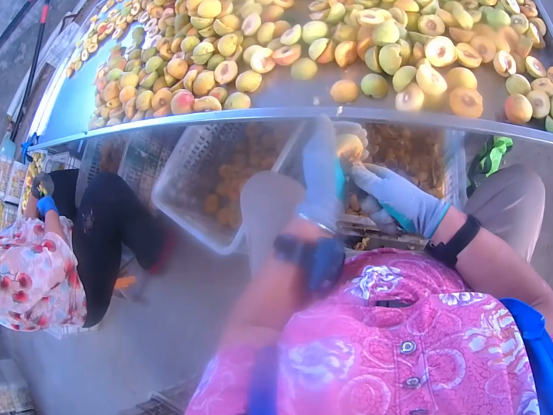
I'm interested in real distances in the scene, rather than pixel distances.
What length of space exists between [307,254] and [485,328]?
231 mm

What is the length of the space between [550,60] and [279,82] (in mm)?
678

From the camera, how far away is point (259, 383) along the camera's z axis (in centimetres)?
20.4

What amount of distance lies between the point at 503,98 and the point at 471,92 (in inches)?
3.78

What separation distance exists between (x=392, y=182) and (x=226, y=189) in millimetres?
703

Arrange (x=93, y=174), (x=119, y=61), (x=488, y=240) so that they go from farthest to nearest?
(x=93, y=174), (x=119, y=61), (x=488, y=240)

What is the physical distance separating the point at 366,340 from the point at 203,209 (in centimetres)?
85.9

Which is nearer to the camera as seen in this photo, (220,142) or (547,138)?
(547,138)

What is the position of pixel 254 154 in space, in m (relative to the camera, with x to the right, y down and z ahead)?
(-0.076, -0.174, 0.927)

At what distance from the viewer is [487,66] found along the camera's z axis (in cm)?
43.5

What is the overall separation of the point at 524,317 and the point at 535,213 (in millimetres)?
296

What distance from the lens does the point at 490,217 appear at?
38.5 cm

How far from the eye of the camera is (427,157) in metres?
0.68

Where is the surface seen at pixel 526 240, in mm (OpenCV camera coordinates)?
(422, 55, 344)

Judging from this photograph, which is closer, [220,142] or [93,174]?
[220,142]

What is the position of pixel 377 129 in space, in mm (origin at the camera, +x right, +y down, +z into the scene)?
(280, -223, 750)

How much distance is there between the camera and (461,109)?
40.1 cm

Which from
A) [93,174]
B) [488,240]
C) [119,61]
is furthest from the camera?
[93,174]

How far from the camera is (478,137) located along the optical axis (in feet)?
1.72

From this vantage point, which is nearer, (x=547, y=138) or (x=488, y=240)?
(x=488, y=240)

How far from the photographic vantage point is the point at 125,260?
46.23 inches

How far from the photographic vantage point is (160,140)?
112.3 cm

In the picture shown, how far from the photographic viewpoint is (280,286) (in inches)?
14.25
